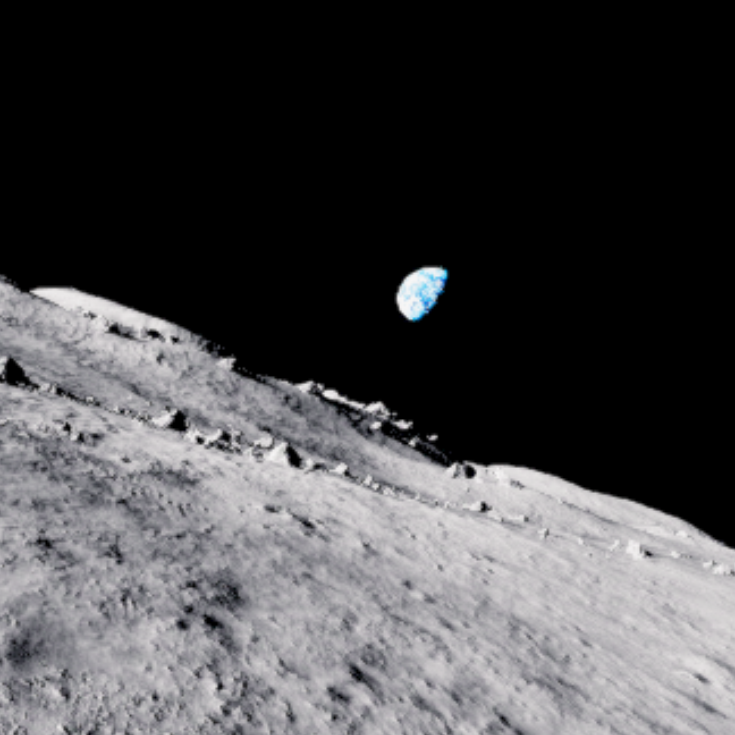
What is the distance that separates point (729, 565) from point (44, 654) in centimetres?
2778

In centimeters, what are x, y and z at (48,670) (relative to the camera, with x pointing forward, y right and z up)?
(646, -290, -278)

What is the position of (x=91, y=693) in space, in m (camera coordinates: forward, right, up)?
(6.33, -2.46, -2.92)

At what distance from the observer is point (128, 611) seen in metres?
8.59

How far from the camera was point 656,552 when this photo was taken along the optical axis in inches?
1145

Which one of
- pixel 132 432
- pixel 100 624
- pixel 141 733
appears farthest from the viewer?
pixel 132 432

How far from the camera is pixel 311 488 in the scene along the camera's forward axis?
26107mm

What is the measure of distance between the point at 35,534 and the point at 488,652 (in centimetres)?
735

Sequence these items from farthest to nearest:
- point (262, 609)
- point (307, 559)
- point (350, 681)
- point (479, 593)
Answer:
1. point (479, 593)
2. point (307, 559)
3. point (262, 609)
4. point (350, 681)

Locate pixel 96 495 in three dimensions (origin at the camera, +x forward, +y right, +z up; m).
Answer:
(14.37, -5.46, -2.63)

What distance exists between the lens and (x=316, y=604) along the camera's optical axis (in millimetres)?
11657

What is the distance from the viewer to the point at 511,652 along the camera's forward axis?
1234 cm

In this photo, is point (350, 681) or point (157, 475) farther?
point (157, 475)

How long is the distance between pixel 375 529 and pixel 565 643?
25.4ft

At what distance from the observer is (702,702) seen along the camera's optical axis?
12.5 metres

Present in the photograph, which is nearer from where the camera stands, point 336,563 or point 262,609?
point 262,609

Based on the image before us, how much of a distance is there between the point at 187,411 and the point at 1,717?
228 ft

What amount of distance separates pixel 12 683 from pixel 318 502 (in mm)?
17225

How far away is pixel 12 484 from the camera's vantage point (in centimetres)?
1298

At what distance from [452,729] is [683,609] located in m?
13.6

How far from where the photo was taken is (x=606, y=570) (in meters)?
22.5

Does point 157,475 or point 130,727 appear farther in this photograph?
point 157,475

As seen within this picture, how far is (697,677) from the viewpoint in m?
14.0
